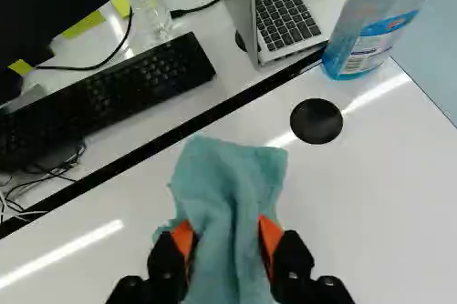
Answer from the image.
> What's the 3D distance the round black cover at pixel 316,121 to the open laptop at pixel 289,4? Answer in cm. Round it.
25 cm.
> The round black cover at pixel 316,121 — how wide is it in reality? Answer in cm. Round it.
9 cm.
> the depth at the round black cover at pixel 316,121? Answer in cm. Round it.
39 cm.
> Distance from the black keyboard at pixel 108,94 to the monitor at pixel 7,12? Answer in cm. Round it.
17 cm.
